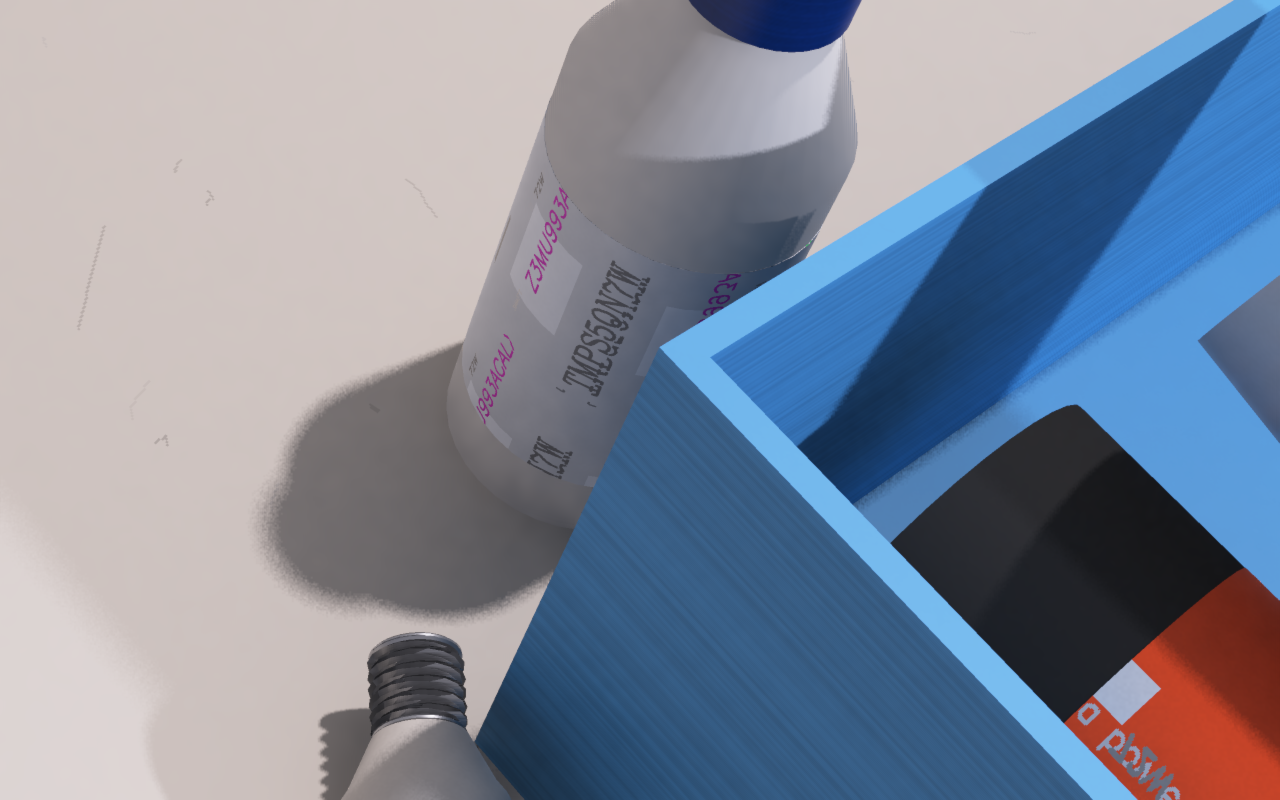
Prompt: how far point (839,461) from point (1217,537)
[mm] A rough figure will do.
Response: 104 millimeters or so.

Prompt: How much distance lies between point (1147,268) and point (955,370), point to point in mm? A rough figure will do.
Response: Best guess: 80 millimeters.

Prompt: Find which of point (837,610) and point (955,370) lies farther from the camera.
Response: Point (955,370) is further away.

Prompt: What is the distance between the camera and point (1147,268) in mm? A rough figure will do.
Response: 501 millimeters or so.

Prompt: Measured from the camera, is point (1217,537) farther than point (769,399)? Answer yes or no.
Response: yes

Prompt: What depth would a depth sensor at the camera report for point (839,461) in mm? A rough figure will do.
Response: Its depth is about 431 millimeters.

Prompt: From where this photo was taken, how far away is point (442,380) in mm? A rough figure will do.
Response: Around 462 millimeters.

